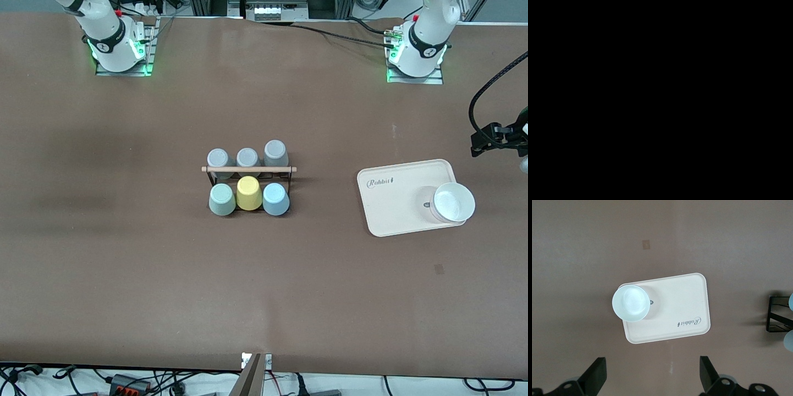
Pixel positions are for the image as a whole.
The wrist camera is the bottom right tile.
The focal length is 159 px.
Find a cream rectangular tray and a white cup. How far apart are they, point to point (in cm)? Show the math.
Cream rectangular tray: pixel (683, 306), depth ≈ 55.8 cm
White cup: pixel (630, 303), depth ≈ 53.9 cm
Gap across the image ≈ 18.3 cm
Depth gap = 55.8 - 53.9 = 1.9 cm
Distance = √(gap across the image² + depth gap²) = √(18.3² + 1.9²) = 18.4 cm
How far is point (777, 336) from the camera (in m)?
0.58
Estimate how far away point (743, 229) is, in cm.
51.7
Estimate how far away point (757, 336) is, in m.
0.58
